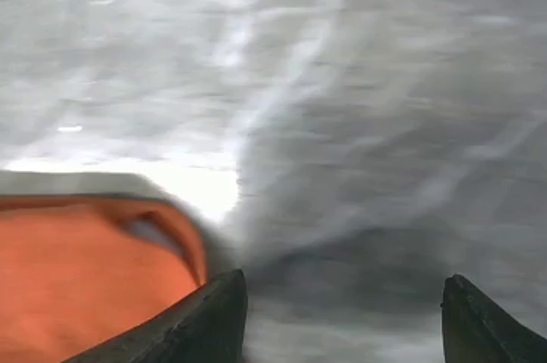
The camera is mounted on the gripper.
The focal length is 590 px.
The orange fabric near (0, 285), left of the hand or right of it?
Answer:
left
